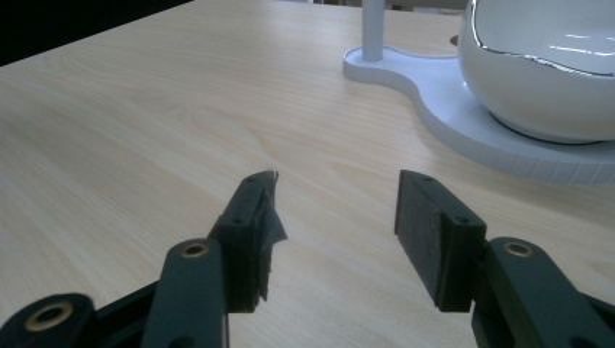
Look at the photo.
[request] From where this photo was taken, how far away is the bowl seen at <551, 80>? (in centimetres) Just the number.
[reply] 15.9
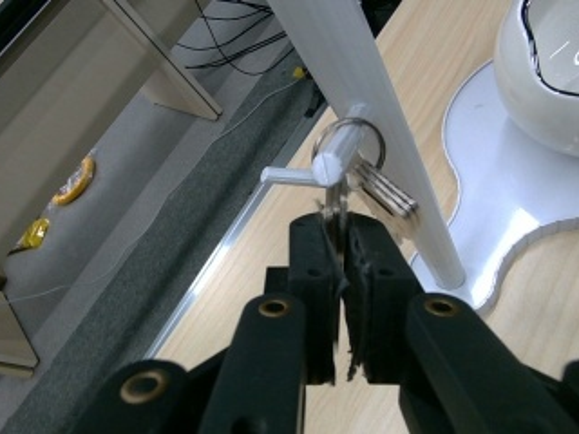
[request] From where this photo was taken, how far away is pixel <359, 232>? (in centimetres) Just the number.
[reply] 9.9
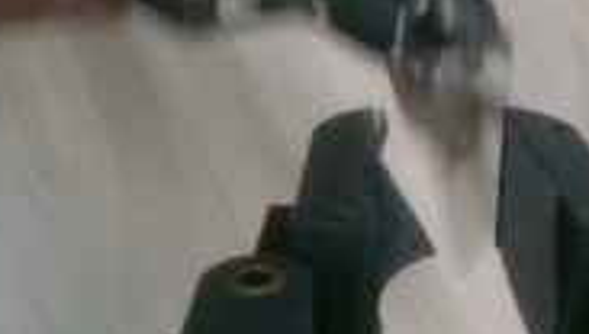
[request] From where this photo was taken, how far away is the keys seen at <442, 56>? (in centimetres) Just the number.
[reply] 14.2
